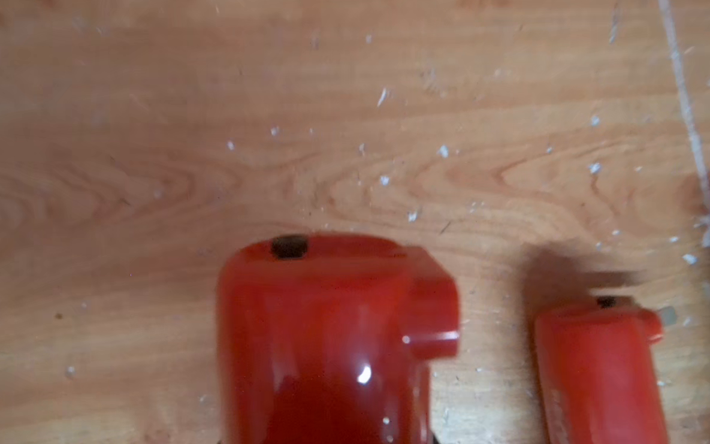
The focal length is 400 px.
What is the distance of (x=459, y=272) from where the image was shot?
0.558 feet

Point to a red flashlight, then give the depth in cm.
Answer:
[324, 371], 5.7 cm

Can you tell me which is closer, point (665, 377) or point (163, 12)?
point (163, 12)

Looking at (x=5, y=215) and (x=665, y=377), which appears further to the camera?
(x=665, y=377)

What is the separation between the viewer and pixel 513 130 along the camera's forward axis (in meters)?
0.173

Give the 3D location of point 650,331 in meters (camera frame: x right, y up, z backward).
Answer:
(0.103, -0.036, -0.149)

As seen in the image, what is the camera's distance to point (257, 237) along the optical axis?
0.528 feet

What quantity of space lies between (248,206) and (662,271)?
176 millimetres

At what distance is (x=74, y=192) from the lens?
0.153m

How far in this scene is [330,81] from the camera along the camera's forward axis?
165 millimetres

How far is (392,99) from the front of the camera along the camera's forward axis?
0.168 meters

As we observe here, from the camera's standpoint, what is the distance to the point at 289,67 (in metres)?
0.163

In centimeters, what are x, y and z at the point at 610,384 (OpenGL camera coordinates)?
(8.7, -5.2, -14.4)

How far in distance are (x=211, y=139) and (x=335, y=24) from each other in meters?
0.067

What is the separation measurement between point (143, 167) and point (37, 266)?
5.5 centimetres

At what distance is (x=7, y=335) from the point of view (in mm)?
150

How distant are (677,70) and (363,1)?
0.137 meters
